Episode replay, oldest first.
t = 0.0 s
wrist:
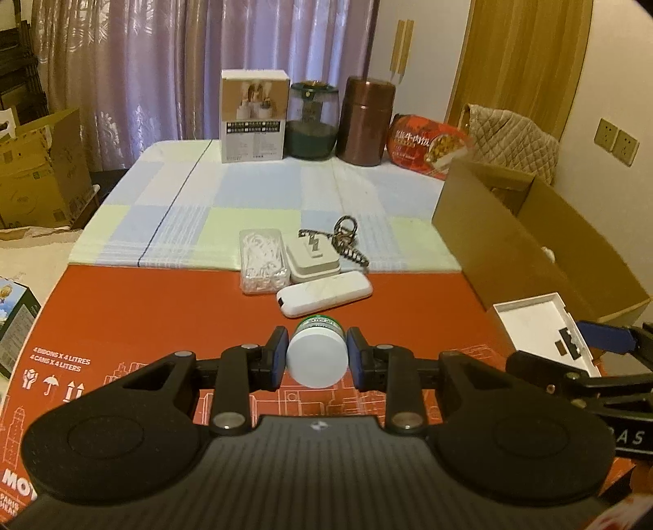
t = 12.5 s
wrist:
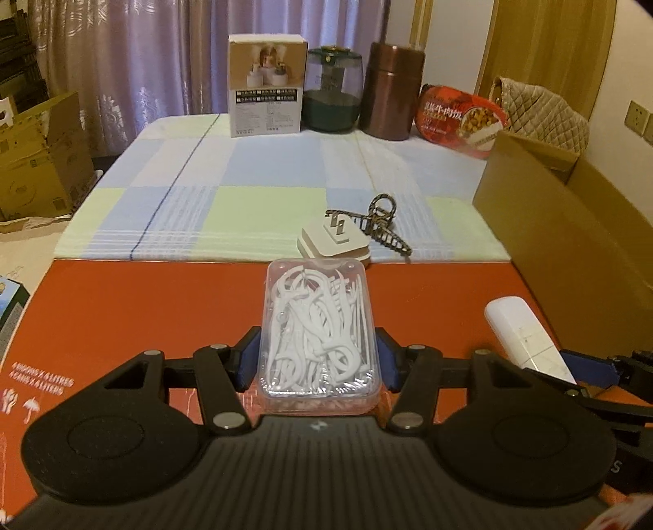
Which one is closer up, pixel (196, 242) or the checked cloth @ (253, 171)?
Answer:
pixel (196, 242)
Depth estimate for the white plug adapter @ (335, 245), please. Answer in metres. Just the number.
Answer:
0.291
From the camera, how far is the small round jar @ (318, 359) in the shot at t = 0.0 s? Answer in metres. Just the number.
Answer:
0.132
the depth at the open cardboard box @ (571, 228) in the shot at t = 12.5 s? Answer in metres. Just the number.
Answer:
0.231
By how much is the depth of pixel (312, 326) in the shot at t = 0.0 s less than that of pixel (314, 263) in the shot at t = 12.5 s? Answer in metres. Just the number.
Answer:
0.036
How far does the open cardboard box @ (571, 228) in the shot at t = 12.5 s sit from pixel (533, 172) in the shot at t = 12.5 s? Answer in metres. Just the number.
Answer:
0.086
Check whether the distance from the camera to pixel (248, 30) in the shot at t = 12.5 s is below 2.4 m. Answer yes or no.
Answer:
yes
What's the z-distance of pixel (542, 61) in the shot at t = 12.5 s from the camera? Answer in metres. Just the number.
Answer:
0.505
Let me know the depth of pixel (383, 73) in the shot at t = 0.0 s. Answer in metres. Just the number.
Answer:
1.060
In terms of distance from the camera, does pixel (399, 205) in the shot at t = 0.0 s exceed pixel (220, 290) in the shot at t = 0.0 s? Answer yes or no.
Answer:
yes
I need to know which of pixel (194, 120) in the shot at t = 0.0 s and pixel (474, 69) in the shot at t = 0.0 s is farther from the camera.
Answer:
pixel (194, 120) in the shot at t = 0.0 s
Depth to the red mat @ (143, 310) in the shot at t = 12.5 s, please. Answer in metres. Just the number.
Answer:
0.247
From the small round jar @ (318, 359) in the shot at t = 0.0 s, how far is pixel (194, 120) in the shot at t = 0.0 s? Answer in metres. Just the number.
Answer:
1.483
